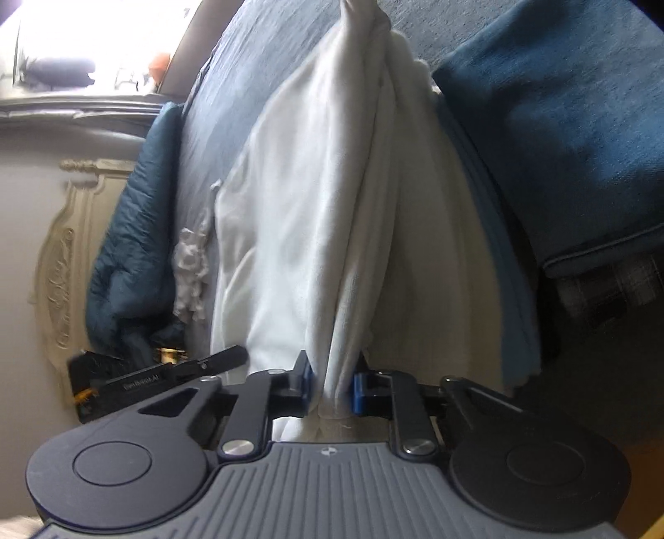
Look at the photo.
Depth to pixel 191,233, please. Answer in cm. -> 107.0 centimetres.
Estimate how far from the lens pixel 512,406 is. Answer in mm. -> 72 millimetres.
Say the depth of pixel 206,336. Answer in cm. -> 99.0 centimetres.
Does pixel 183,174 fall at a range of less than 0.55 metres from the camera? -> Nope.
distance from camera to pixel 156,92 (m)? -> 1.707 metres.
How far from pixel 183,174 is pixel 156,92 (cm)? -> 120.8 centimetres.
